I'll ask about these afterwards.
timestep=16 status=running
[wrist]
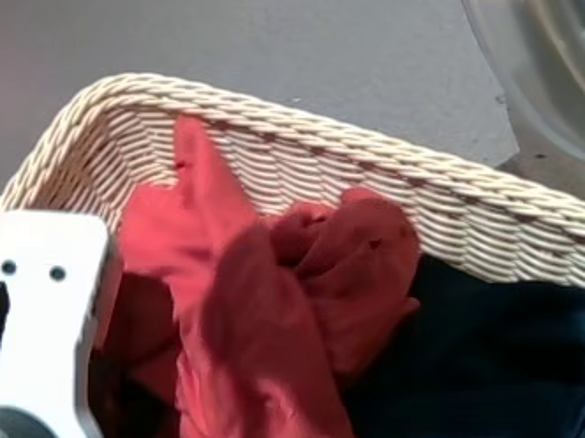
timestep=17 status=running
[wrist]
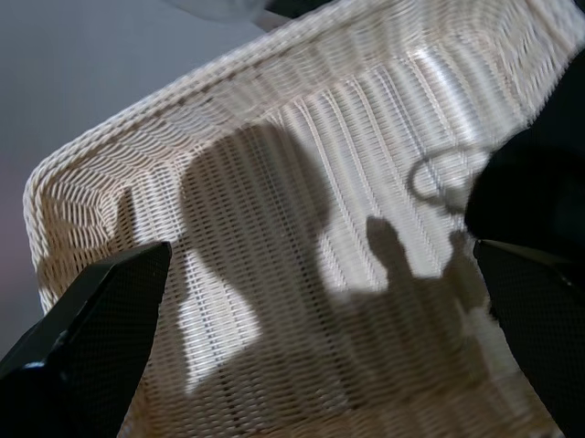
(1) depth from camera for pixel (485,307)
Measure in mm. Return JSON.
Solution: {"estimate_mm": 253}
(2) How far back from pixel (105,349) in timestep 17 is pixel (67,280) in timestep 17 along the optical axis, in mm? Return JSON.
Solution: {"estimate_mm": 239}
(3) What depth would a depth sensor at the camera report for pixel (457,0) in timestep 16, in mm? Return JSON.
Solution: {"estimate_mm": 928}
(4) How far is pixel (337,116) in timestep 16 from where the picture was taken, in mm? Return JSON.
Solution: {"estimate_mm": 851}
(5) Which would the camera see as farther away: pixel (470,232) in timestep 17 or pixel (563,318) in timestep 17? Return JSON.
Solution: {"estimate": "pixel (470,232) in timestep 17"}
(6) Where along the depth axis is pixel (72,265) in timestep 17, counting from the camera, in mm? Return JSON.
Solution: {"estimate_mm": 321}
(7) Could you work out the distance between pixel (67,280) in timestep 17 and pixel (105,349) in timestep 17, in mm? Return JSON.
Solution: {"estimate_mm": 288}
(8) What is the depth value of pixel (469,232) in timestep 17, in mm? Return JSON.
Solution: {"estimate_mm": 259}
